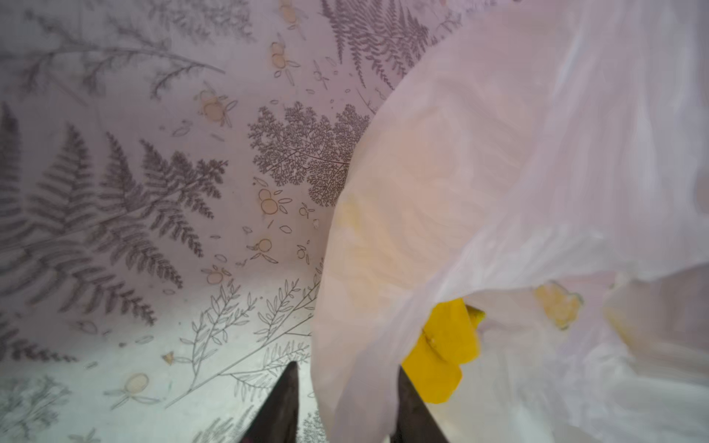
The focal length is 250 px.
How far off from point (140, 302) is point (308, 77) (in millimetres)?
172

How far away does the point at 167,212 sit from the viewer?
13.1 centimetres

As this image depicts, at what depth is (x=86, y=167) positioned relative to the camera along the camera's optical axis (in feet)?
0.372

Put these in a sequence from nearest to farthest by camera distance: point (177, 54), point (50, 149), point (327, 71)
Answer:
point (50, 149) < point (177, 54) < point (327, 71)

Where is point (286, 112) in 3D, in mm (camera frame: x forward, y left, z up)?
(175, 41, 79)

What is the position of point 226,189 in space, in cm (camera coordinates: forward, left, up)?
(14.9, 7.1, 2.4)

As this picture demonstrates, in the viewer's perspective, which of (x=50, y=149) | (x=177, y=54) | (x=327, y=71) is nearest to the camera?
(x=50, y=149)

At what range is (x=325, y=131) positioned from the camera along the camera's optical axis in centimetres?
19.4

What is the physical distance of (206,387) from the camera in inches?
5.44

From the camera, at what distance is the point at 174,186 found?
0.436 feet

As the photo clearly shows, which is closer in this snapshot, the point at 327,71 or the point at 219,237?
the point at 219,237

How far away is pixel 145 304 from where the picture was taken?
0.124 m

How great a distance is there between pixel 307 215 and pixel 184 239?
77 mm

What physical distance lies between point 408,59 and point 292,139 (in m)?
0.176

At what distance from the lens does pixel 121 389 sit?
117 mm

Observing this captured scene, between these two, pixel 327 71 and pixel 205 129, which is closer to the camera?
pixel 205 129

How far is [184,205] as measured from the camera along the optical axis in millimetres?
136

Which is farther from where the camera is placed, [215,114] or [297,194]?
[297,194]

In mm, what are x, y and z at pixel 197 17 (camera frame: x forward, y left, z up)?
(143, 85, 116)

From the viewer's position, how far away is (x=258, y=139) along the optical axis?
0.162 m

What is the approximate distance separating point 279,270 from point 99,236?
0.295ft

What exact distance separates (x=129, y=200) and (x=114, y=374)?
0.253ft
